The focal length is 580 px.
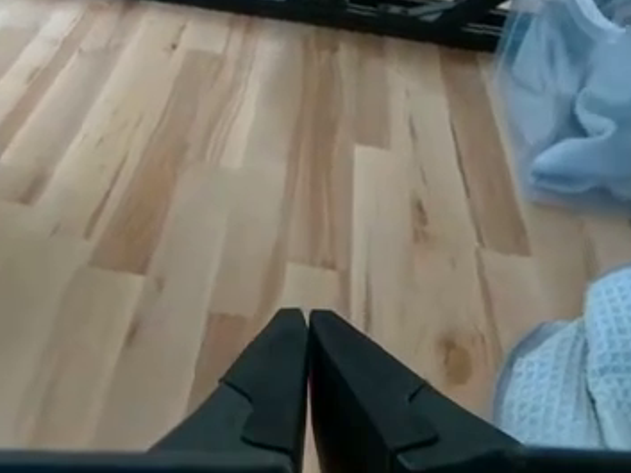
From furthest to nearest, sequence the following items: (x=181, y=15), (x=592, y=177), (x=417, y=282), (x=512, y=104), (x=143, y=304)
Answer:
(x=181, y=15) > (x=512, y=104) > (x=592, y=177) > (x=417, y=282) > (x=143, y=304)

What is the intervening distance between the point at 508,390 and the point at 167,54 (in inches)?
16.51

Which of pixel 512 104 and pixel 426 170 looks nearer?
pixel 426 170

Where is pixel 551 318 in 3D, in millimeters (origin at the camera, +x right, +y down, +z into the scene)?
(154, 54, 397)

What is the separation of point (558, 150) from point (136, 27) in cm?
41.1

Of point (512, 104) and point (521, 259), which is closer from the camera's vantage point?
point (521, 259)

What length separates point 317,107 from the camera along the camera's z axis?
52.5cm

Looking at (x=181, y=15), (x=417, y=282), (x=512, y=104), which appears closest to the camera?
(x=417, y=282)

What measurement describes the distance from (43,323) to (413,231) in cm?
26.0

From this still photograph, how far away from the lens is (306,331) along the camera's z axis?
0.093 m

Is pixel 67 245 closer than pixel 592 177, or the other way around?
pixel 67 245

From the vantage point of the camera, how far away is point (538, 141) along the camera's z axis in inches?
18.31

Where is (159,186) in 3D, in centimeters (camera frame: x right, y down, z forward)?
(-11.6, -3.7, 42.0)

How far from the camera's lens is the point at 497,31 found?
639 millimetres

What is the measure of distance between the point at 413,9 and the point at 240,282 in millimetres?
420

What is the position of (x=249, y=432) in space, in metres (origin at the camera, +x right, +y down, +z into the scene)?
(-0.007, 0.021, 0.061)

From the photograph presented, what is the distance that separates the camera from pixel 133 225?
0.388m

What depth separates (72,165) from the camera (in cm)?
41.9

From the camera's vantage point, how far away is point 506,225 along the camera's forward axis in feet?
1.492

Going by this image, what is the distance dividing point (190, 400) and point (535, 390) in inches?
7.68

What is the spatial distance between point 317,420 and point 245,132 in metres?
0.413

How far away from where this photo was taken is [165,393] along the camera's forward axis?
309 millimetres

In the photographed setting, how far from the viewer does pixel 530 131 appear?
47.9 cm
